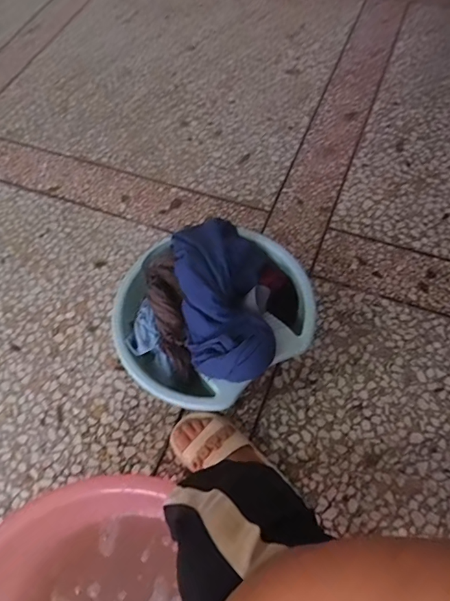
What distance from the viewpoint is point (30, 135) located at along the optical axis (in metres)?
1.228

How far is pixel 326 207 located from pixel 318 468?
57.8 cm

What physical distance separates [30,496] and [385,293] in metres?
0.778

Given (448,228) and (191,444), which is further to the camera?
(448,228)

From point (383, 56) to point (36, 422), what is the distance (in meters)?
1.299

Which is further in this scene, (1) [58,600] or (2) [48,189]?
(2) [48,189]

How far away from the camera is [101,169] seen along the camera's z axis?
44.83 inches

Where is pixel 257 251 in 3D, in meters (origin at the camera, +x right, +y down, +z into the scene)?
(0.062, -0.095, 0.830)

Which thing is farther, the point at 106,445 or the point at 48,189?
the point at 48,189

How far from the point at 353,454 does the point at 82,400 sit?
0.513 m

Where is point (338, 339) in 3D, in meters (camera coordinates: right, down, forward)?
(0.228, 0.077, 0.861)

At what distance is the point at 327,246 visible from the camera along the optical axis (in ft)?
3.167

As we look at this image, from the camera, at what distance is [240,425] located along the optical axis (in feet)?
2.593

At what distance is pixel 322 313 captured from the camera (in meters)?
0.894

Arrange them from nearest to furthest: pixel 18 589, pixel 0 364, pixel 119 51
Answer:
pixel 18 589
pixel 0 364
pixel 119 51

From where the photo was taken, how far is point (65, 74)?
53.95 inches

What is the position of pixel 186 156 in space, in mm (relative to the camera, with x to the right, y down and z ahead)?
(-102, -380, 1137)

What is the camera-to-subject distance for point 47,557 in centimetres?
64.5

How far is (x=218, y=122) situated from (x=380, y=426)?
88.1cm

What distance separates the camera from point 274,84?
123.5 cm

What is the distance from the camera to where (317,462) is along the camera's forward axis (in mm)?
755

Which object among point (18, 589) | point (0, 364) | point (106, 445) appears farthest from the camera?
point (0, 364)

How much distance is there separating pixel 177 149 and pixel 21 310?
0.574 metres
